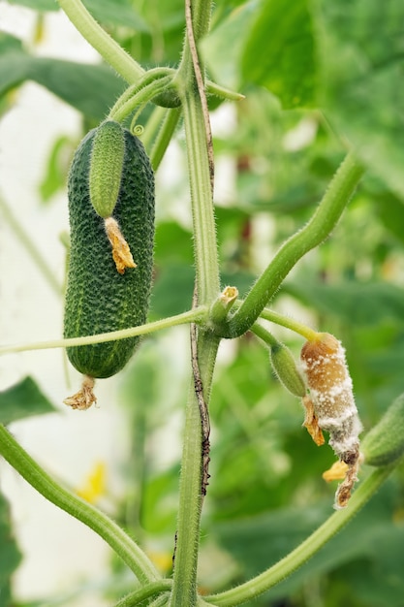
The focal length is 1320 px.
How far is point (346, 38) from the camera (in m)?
0.428
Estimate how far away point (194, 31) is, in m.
0.556
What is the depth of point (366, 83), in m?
0.429
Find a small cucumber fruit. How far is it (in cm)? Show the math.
Location: (95, 257)
Edge pixels: (99, 375), (118, 125)
Apparent size = sqrt((118 - 99)**2 + (375 - 125)**2) = 251 px
Actual size ~ 10.3 cm
Depth = focal length * actual size / apparent size = 1320 * 10.3 / 251 = 54.2 cm
